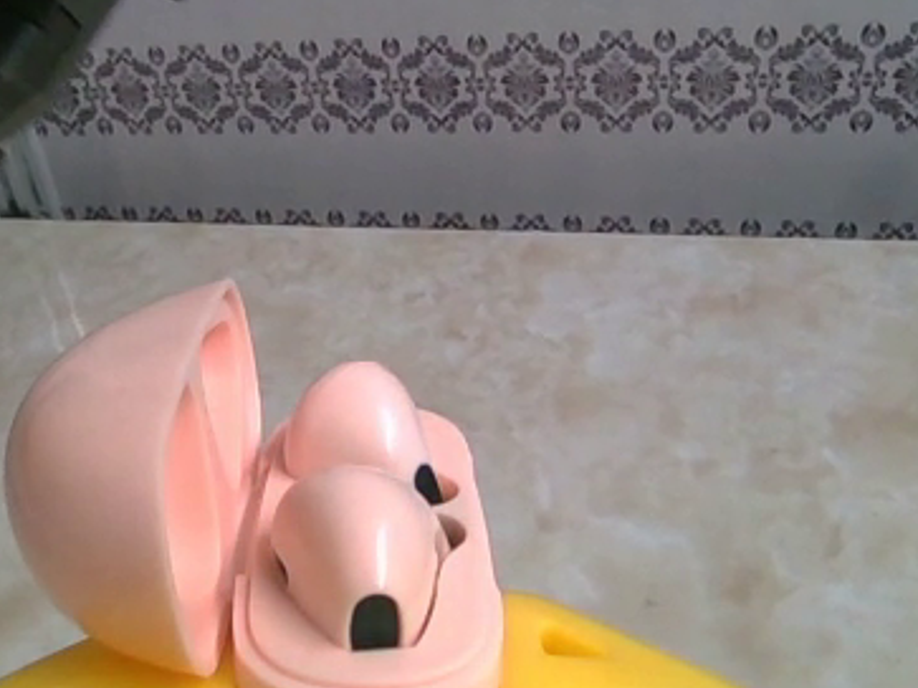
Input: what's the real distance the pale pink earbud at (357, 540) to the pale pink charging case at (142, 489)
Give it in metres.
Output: 0.015 metres
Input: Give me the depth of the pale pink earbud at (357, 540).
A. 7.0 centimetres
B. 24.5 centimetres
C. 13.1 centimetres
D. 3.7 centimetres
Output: A
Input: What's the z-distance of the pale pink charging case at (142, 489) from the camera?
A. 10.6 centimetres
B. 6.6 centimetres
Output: B
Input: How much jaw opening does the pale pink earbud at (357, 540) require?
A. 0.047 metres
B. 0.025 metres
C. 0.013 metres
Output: C
